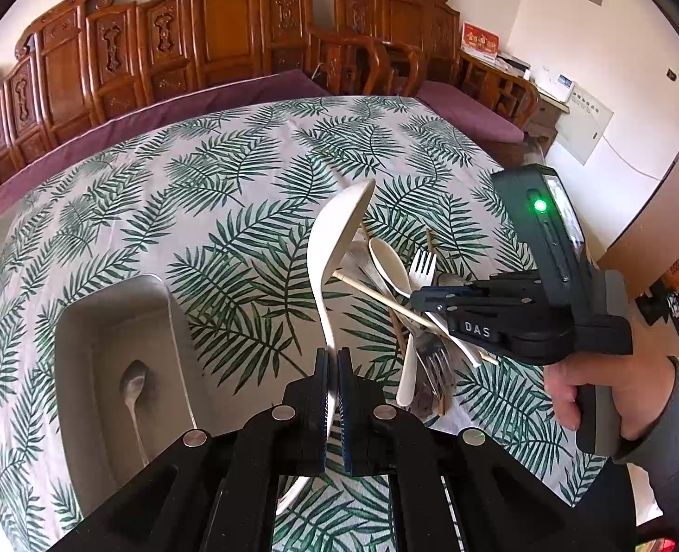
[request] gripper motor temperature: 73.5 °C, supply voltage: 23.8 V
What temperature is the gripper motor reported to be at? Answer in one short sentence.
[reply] The gripper motor is at 73.5 °C.
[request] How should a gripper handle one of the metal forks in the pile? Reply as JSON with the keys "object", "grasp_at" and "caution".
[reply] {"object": "metal fork", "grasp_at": "the handle", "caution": "lift it slowly so the tines don't snag on the other utensils"}
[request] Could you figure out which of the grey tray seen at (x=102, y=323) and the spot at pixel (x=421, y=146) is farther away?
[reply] the spot at pixel (x=421, y=146)
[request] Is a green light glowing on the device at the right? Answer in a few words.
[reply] Yes, it is.
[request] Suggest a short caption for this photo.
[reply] Sorting utensils on a table
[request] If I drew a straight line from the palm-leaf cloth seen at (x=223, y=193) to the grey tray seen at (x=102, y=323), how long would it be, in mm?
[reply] 210 mm
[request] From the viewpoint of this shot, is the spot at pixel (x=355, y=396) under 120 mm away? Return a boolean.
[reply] true
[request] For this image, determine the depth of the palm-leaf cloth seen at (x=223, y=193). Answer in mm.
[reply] 326 mm
